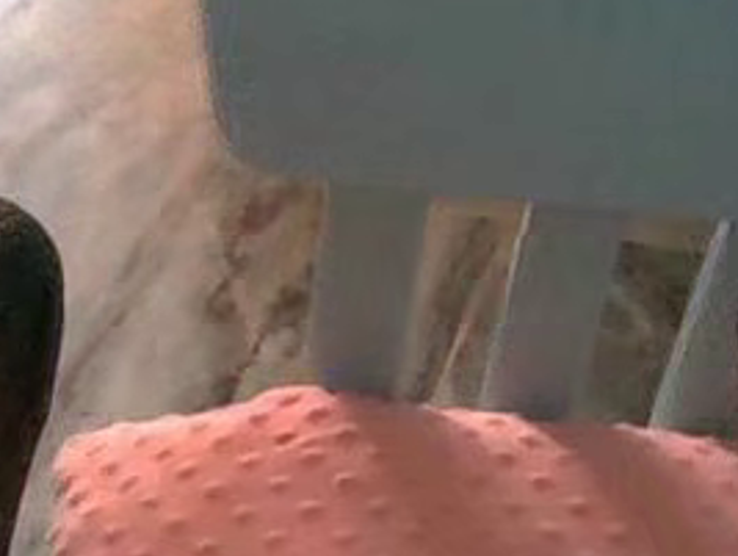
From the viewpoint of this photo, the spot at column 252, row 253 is 108 centimetres away.
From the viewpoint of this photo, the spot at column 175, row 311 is 103 centimetres away.
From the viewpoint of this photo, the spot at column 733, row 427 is 58 centimetres away.
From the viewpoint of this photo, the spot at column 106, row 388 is 97 centimetres away.
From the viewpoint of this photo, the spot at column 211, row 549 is 49 centimetres away.
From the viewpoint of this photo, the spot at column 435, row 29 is 45 centimetres away.
